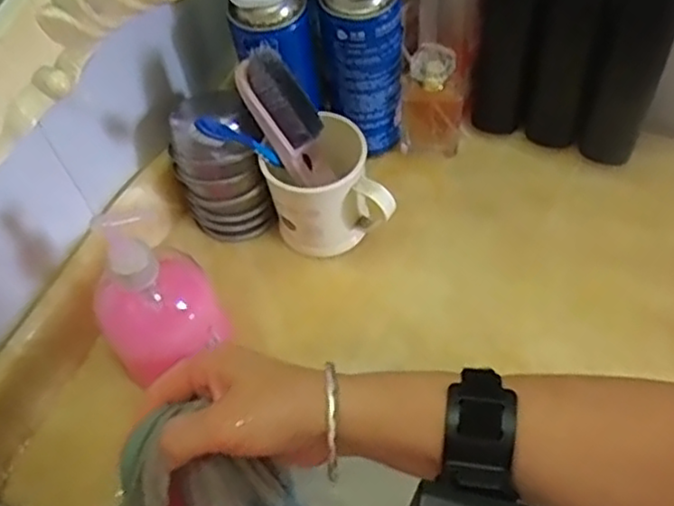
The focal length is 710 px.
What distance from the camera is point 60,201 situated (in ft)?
1.670

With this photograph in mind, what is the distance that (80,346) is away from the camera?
0.547 meters

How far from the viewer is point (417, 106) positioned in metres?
0.635

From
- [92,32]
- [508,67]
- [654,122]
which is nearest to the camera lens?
[92,32]

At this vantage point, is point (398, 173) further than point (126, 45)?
Yes

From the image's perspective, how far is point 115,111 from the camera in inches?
20.92

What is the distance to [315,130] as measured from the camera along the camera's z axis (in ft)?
1.770

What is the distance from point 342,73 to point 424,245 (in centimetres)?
15.8

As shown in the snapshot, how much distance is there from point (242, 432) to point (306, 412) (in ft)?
0.114

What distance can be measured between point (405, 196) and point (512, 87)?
0.441ft

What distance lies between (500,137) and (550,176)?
0.061 meters

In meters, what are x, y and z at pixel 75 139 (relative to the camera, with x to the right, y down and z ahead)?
(-0.186, -0.081, 0.505)

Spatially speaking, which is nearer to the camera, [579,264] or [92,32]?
[92,32]

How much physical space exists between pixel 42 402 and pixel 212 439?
0.234m

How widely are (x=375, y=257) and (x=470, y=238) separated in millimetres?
83

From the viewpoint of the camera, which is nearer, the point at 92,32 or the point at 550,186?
the point at 92,32

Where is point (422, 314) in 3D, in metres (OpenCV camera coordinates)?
(0.068, 0.049, 0.563)

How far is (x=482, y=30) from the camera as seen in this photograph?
601 millimetres

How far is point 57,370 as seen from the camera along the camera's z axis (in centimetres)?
54.2

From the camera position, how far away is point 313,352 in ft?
1.838

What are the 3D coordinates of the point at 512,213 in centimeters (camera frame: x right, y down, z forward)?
(15.3, -3.4, 61.6)

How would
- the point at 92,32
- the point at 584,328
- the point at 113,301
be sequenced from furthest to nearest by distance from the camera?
the point at 584,328
the point at 113,301
the point at 92,32

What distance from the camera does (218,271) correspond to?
603 millimetres
